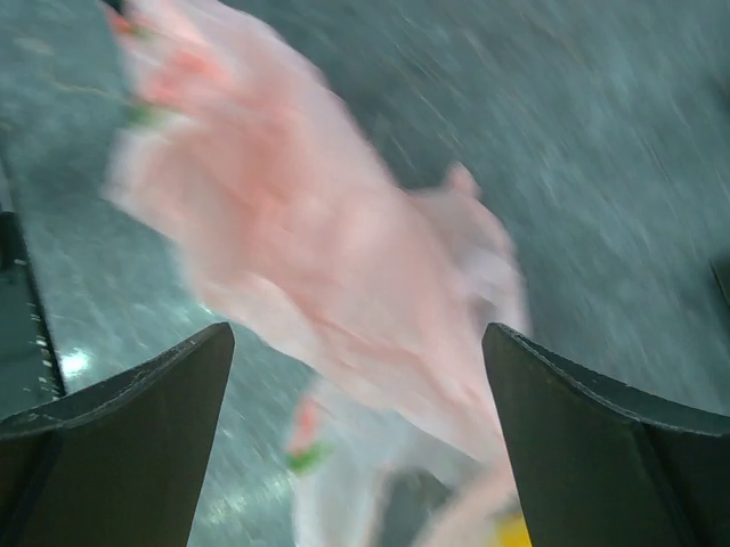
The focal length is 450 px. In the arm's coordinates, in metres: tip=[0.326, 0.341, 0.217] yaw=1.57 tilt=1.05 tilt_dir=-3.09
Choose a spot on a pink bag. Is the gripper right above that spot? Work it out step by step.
Pink bag: pixel (298, 234)
Spot straight below the gripper: (383, 347)
Gap right in the image ≈ -0.030 m
Gap up in the image ≈ 0.048 m
Image right, in the arm's axes = (cos(yaw), sin(yaw)) = (cos(1.57), sin(1.57)) = (0.001, 1.000)
Image up, in the arm's axes = (-sin(yaw), cos(yaw)) = (-1.000, 0.001)
Move = gap right · image right + gap up · image up = -0.030 · (0.001, 1.000) + 0.048 · (-1.000, 0.001) = (-0.048, -0.030) m
Goal = tip + move = (0.326, 0.341) + (-0.048, -0.030) = (0.278, 0.311) m
Distance to move = √((-0.048)² + (-0.030)²) = 0.057 m
Lined up (within 0.02 m)? 0.057 ≥ 0.02, so no
